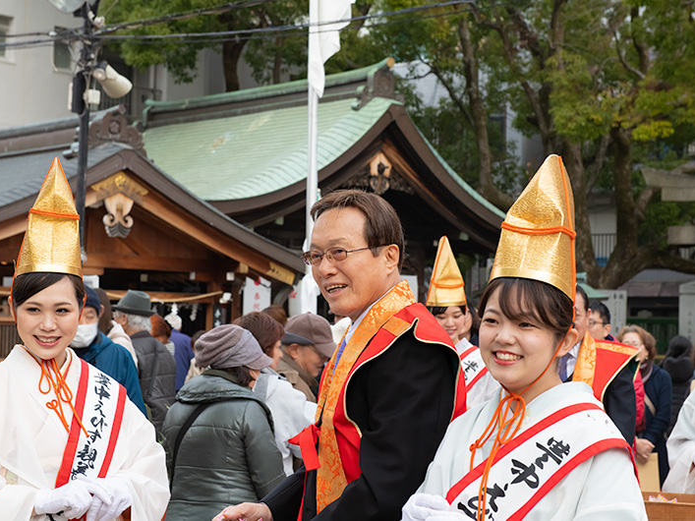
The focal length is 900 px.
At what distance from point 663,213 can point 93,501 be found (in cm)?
1977

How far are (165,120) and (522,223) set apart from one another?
48.1ft

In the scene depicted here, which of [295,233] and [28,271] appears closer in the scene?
[28,271]

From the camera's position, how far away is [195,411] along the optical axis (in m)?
4.06

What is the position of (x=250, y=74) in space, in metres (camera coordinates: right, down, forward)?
(-2.51, -4.80, 23.20)

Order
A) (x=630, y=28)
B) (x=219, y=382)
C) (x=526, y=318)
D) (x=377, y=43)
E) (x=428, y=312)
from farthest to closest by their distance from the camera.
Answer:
(x=377, y=43)
(x=630, y=28)
(x=219, y=382)
(x=428, y=312)
(x=526, y=318)

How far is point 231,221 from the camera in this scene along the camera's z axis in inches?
413

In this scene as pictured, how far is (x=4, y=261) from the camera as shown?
923cm

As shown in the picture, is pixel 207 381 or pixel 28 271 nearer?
pixel 28 271

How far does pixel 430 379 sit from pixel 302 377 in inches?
127

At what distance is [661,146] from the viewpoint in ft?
84.4

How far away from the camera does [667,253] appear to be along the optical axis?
19095 millimetres

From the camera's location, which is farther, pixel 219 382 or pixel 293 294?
pixel 293 294

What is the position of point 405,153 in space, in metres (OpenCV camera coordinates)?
(0.81, -1.48, 12.52)

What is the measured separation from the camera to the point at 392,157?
12428mm

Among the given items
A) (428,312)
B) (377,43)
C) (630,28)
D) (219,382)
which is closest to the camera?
(428,312)

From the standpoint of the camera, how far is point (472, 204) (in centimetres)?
1320

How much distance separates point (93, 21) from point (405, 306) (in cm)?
704

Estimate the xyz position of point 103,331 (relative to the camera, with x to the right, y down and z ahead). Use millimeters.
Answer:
(-1578, 461, 5818)

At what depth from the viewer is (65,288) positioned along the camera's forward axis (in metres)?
3.17

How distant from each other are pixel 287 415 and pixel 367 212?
2.16m

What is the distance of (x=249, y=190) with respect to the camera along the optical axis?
37.7 ft

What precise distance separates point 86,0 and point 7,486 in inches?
267
